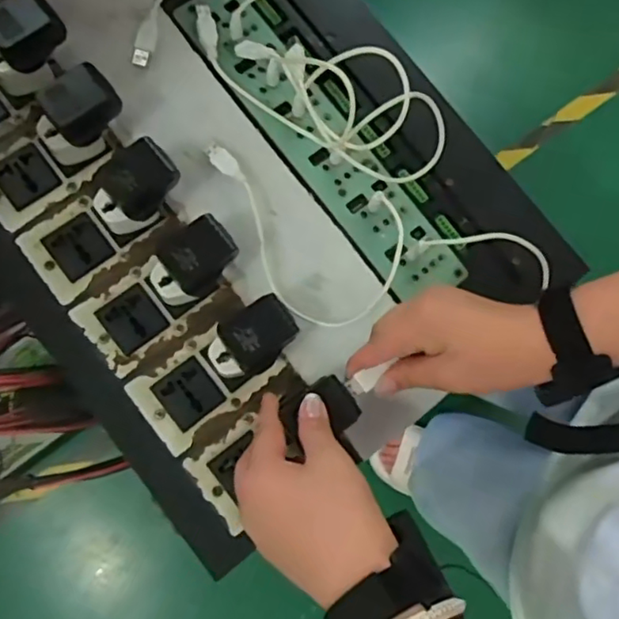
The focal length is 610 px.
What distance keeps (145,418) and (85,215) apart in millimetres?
161

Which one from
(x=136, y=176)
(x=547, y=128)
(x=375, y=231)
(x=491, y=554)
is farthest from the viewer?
(x=547, y=128)

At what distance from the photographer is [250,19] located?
517 mm

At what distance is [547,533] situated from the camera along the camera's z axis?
442 millimetres

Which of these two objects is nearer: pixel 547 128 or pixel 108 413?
pixel 108 413

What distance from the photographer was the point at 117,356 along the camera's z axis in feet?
1.485

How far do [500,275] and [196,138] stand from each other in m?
0.268

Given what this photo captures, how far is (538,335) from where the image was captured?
38.4cm

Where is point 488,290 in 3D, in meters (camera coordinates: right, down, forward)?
(0.146, -0.016, 0.501)

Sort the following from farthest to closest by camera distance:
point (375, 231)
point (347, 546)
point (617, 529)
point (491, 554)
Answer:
point (491, 554), point (375, 231), point (617, 529), point (347, 546)

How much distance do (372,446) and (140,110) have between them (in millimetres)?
314

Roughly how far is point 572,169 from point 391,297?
40.57 inches

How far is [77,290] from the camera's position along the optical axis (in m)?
0.460

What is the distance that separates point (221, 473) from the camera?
445 millimetres

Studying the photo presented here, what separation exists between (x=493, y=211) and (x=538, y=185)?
882mm

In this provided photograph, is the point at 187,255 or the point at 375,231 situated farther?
the point at 375,231

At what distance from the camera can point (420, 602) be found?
12.07 inches

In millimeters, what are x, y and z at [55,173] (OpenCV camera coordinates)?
(-197, -105, 476)

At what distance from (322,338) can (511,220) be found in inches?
7.54

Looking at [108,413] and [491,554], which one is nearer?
[108,413]

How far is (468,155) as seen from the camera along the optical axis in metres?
0.513

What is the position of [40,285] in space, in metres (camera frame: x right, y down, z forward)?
(-0.202, -0.018, 0.461)

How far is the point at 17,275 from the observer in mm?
471
